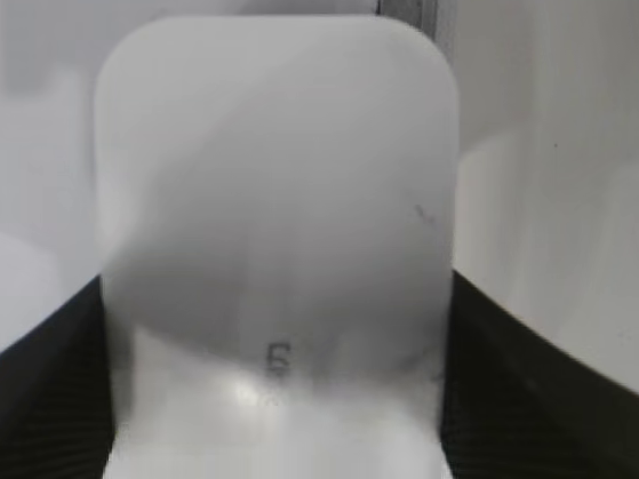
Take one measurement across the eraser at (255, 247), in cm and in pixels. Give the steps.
Actual size ≈ 6.1 cm
Opposite edges: (101, 247), (452, 247)
Size in pixels = 452 - 101 = 351 px
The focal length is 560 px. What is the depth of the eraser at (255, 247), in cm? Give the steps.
Depth = focal length × actual size / size in pixels = 560 × 6.1 / 351 = 9.7 cm
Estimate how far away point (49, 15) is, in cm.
13.4
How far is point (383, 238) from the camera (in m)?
0.097
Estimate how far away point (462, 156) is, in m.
0.150
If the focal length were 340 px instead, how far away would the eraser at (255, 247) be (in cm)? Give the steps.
Depth = focal length × actual size / size in pixels = 340 × 6.1 / 351 = 5.9 cm
